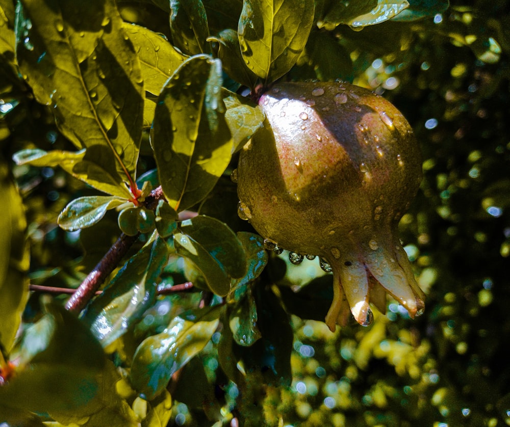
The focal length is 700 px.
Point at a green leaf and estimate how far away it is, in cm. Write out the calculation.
Position in the image: (190, 133)
Endpoints: (183, 209), (200, 55)
Apparent span = √((200 - 183)² + (209 - 55)²) = 155 px
Actual span ≈ 4.2 cm
Depth = focal length · actual span / apparent span = 700 · 4.2 / 155 = 19.0 cm
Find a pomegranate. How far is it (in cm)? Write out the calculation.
Position in the image: (335, 190)
Endpoints: (290, 82), (380, 311)
Apparent span = √((380 - 290)² + (311 - 82)²) = 246 px
Actual span ≈ 7.2 cm
Depth = focal length · actual span / apparent span = 700 · 7.2 / 246 = 20.5 cm
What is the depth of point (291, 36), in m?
0.21
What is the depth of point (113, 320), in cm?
18.8
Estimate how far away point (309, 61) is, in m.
0.27
